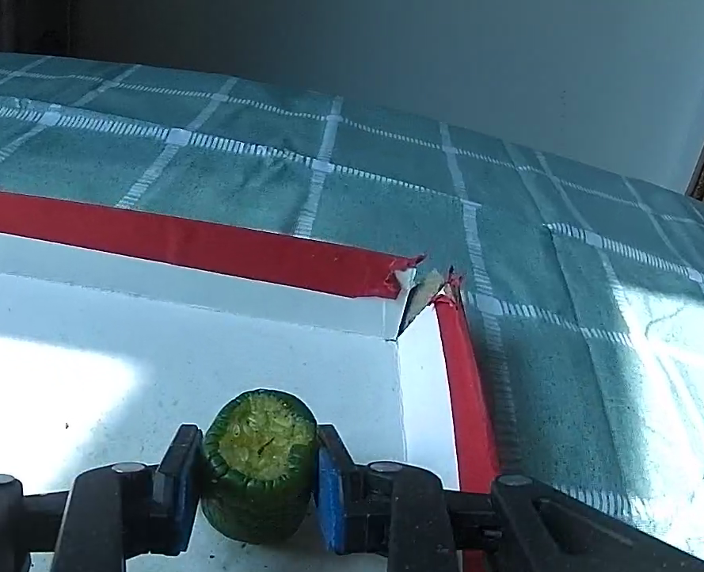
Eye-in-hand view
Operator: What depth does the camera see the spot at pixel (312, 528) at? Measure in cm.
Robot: 15.7
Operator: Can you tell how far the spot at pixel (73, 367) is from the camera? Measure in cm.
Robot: 18.1
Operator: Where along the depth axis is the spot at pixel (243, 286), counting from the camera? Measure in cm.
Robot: 21.8
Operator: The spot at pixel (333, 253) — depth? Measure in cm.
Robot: 21.9
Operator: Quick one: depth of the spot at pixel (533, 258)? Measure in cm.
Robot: 32.3
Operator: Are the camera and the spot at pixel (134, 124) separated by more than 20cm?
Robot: Yep
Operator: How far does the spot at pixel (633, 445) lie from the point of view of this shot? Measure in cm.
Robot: 21.7
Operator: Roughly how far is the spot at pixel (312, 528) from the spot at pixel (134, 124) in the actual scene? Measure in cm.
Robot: 28.9
